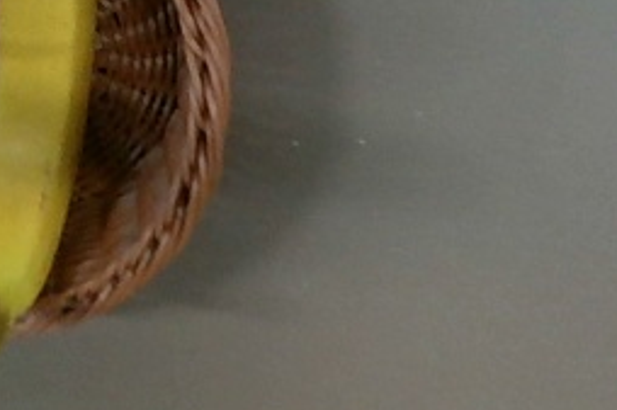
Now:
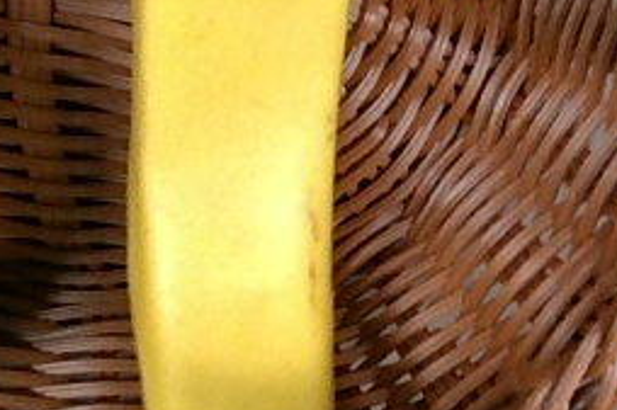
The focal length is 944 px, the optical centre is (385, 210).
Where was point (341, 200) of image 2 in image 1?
[106, 167]
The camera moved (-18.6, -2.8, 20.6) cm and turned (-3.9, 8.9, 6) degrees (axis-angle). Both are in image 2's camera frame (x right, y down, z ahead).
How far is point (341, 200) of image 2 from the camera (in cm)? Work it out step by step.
Same point in image 1: (106, 167)
Lens distortion: small
Corrected for the turn = (106, 167) rotated by (3.9, -8.9, -6) degrees = (-71, 137)
Parallax in x = -71 − 341 = -412 px
Pixels from centre = -71 − 385 = -456 px
Depth = (focal length × move right − pixels from centre × move ahead) ÷ parallax = (944 × (-18.6) − (-456) × 20.6) ÷ (-412) = (-17558.4 − (-9393.6)) ÷ (-412) = -8164.8 ÷ (-412) = 19.8 cm
